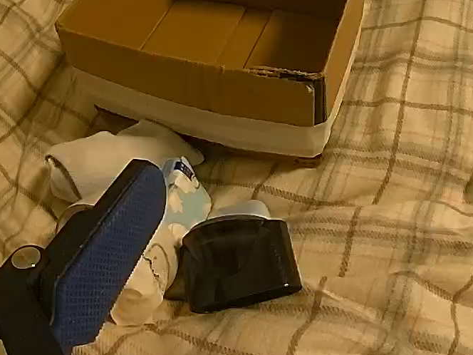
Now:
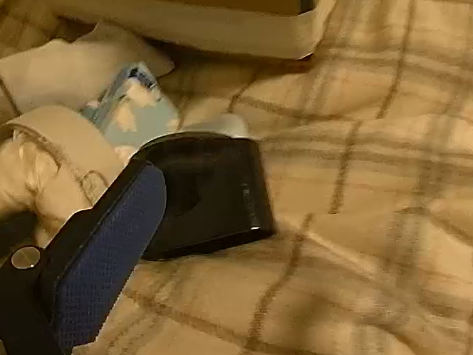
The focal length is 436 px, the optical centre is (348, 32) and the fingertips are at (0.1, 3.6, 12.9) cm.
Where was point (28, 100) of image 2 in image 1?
[86, 184]
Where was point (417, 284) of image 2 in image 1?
[407, 327]
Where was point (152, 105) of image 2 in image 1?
[193, 192]
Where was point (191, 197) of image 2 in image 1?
[234, 265]
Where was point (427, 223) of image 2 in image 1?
[414, 282]
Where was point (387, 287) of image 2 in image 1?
[384, 328]
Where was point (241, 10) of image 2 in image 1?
[268, 121]
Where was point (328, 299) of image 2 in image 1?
[342, 336]
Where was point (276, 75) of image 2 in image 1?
[291, 169]
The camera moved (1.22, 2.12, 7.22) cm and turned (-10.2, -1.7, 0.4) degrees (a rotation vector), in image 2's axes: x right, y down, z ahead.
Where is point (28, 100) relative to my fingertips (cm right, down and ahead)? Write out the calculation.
Same point in image 1: (86, 184)
Lens distortion: too large to triangulate
Estimated depth ≈ 20.8 cm
Right of the camera ≈ -19.3 cm
Down from the camera ≈ 4.1 cm
From the fingertips = (right, down, depth) − fingertips = (-19.3, 4.1, 20.8) − (0.1, 3.6, 12.9) = (-19.4, 0.5, 7.9) cm
Would the fingertips close on that exact spot? no
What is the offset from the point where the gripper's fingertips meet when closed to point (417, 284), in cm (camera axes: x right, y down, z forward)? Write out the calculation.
Same point in image 1: (407, 327)
Lens distortion: too large to triangulate
Estimated depth ≈ 17.8 cm
Right of the camera ≈ 3.2 cm
Down from the camera ≈ 11.8 cm
From the fingertips = (right, down, depth) − fingertips = (3.2, 11.8, 17.8) − (0.1, 3.6, 12.9) = (3.1, 8.2, 4.9) cm
Would the fingertips close on that exact spot? no
